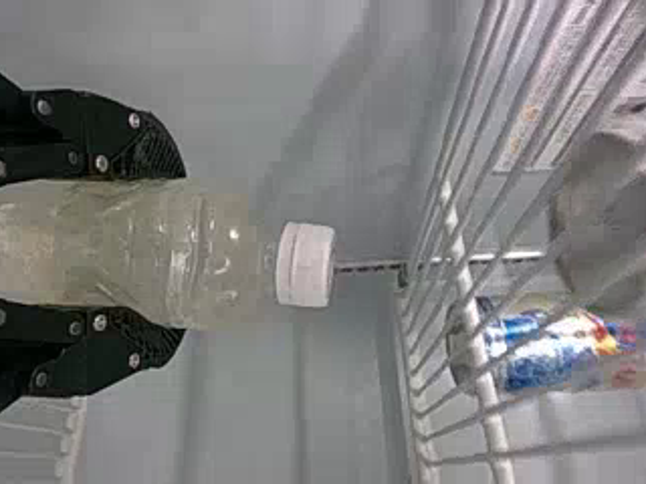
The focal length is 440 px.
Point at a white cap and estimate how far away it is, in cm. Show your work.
Position in the image: (303, 257)
Opposite edges: (276, 262), (331, 267)
Span in the image = √((331 − 276)² + (267 − 262)²) = 55 px
Actual span ≈ 1.8 cm
Depth = focal length × actual span ÷ span in the image = 440 × 1.8 ÷ 55 = 14.4 cm
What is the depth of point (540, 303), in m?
0.23
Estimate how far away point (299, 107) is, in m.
0.23
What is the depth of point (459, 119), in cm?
22.8
